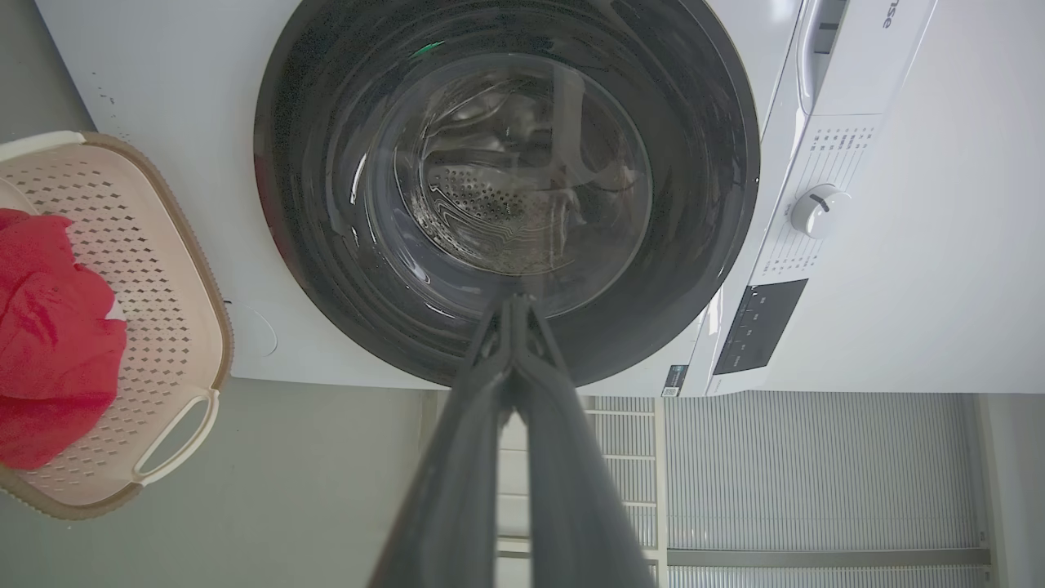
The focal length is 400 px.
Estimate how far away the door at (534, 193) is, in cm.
39.0
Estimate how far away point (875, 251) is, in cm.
47.3
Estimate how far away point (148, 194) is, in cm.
37.6
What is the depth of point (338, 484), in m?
1.017
